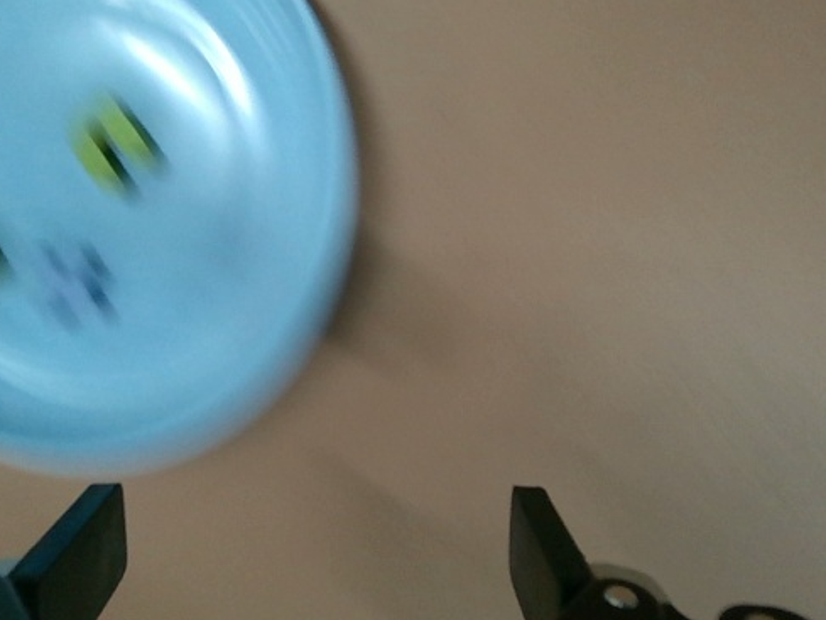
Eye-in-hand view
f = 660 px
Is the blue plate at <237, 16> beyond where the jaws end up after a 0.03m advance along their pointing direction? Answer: Yes.
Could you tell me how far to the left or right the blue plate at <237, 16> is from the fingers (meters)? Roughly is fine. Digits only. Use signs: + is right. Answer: -0.03
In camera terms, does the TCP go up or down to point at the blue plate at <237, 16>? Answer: up
